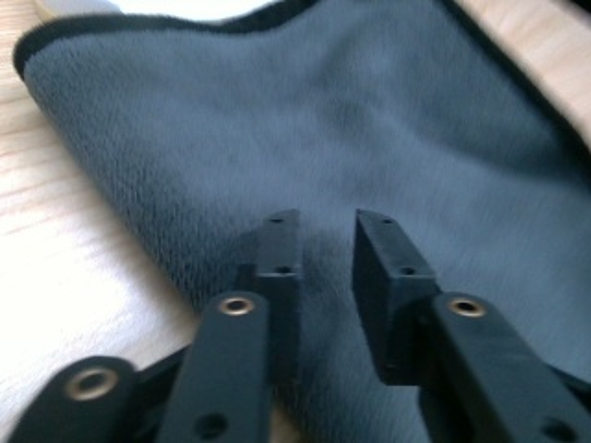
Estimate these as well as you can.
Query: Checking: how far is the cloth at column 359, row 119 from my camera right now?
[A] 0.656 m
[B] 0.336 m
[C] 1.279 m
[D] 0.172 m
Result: D
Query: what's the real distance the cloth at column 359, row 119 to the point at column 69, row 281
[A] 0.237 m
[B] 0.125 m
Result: B
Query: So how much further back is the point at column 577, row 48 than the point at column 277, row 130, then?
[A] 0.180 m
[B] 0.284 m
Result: A
